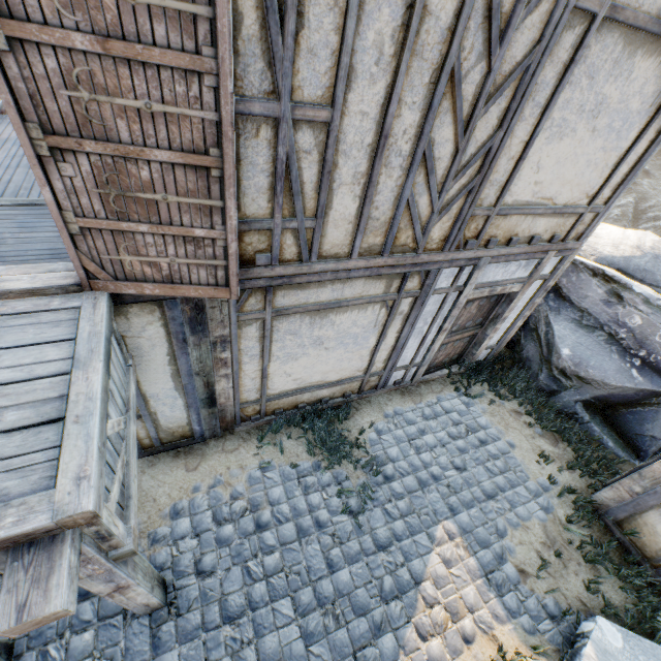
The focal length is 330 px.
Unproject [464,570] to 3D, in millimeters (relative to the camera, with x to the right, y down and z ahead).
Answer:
(1796, 3224, 4438)

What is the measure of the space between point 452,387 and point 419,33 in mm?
5732

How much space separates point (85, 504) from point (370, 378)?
4.58m

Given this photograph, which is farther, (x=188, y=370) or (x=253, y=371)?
(x=253, y=371)

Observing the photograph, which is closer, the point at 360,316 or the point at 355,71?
the point at 355,71

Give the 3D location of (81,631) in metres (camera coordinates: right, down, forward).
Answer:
(-2.60, 3.14, 3.45)

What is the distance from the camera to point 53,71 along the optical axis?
172cm

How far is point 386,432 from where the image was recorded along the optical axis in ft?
18.8

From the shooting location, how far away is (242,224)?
289 centimetres

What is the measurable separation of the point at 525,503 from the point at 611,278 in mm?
4403

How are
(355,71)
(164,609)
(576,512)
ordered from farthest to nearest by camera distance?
(576,512) → (164,609) → (355,71)

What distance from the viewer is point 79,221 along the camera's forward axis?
7.46 feet

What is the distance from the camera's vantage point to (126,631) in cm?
350

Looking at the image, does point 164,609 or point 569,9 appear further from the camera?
point 164,609

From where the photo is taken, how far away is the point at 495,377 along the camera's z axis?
689cm

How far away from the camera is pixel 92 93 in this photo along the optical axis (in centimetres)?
180

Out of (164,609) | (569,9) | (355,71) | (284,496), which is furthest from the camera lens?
(284,496)

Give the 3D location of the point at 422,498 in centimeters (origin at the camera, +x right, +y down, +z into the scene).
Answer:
(140, 255, 502)

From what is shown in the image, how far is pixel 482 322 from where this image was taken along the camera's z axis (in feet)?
20.2

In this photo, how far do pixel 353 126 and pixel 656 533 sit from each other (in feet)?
21.4

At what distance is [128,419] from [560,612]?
18.7ft

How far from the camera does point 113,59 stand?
1712 millimetres

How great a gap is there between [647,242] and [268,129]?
27.5ft
